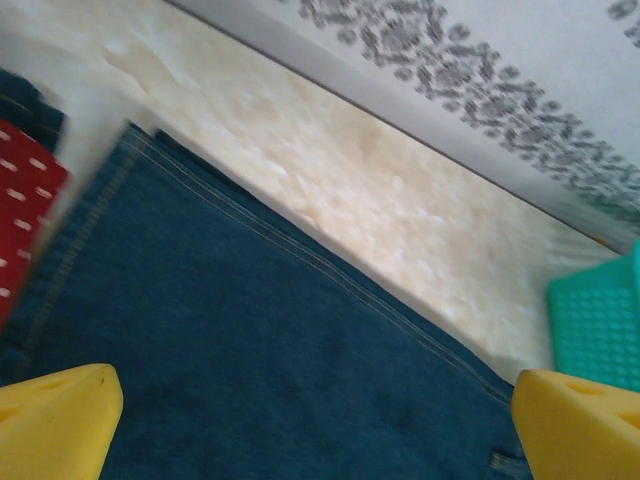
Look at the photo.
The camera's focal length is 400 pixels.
(1) For alignment with the stitched denim @ (23, 107), how much vertical motion in the tool frame does the gripper need?
a. down 4.9 centimetres
b. up 4.9 centimetres
Solution: b.
(2) Would moving the gripper 20 centimetres in its pointing direction leave it still before the stitched denim @ (23, 107)?
a. Yes
b. No
Solution: b.
(3) Should the hand be moved left or right to match up with the cloth @ (265, 362)?
a. right
b. left
Solution: b.
(4) Forward distance along the tool axis, fingertips to the cloth @ (265, 362)?
a. 13.1 centimetres
b. 27.9 centimetres
Solution: a.
(5) How far is the stitched denim @ (23, 107) laterally from where the fingertips are?
a. left 13.7 centimetres
b. right 13.7 centimetres
Solution: a.
